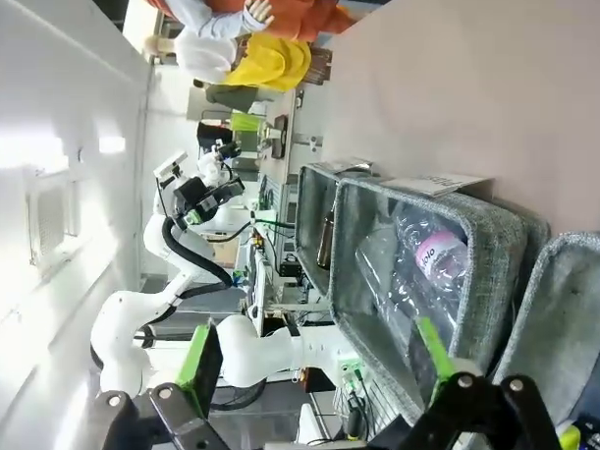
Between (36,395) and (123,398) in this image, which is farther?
(36,395)

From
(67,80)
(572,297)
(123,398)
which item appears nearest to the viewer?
(123,398)

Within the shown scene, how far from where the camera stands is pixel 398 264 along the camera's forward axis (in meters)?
0.510

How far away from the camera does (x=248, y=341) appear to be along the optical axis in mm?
823

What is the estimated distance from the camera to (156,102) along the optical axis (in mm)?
4699

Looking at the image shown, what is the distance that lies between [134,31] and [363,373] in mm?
4615

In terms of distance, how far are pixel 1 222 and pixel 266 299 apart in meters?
1.850

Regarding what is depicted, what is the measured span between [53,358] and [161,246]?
8.139 feet

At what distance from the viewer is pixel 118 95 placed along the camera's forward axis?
3.629 metres

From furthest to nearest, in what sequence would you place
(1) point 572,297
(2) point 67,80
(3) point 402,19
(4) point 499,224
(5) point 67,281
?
1. (5) point 67,281
2. (2) point 67,80
3. (3) point 402,19
4. (4) point 499,224
5. (1) point 572,297

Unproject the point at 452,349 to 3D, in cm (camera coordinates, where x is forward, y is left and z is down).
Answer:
(25.8, -12.3, 10.0)

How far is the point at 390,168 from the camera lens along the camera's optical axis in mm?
578

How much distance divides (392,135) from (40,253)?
2.660 meters

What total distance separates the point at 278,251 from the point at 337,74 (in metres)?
1.519

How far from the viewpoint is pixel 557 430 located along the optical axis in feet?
0.663

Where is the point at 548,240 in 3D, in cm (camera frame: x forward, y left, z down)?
(26.4, -22.2, 1.2)

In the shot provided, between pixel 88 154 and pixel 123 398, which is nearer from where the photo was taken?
pixel 123 398

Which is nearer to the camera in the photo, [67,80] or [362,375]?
[362,375]

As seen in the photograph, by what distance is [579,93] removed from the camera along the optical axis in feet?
0.730

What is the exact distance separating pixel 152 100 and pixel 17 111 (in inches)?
124.41

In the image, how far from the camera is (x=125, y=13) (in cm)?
343.2

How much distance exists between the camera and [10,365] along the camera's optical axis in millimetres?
1613

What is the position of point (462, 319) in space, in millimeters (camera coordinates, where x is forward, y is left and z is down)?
(251, -126, 73)
